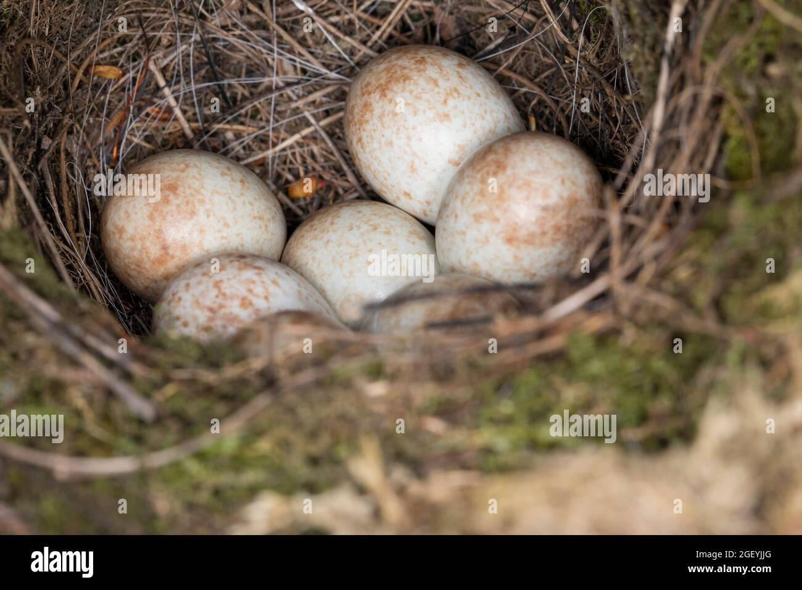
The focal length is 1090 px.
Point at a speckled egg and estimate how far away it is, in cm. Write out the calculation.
Position in the image: (233, 296)
Endpoints: (157, 306), (312, 286)
Size in the image = √((312 - 157)² + (306 - 286)²) = 156 px
Actual size ≈ 1.5 cm
Depth = focal length · actual size / size in the image = 1090 · 1.5 / 156 = 10.5 cm
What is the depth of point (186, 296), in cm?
10.6
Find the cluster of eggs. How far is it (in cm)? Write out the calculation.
Position in the image: (366, 242)
Endpoints: (113, 266), (590, 166)
Size in the image = √((590 - 113)² + (266 - 166)²) = 487 px
Actual size ≈ 5.2 cm
Depth = focal length · actual size / size in the image = 1090 · 5.2 / 487 = 11.6 cm
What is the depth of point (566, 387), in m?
0.09
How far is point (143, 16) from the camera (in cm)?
12.8
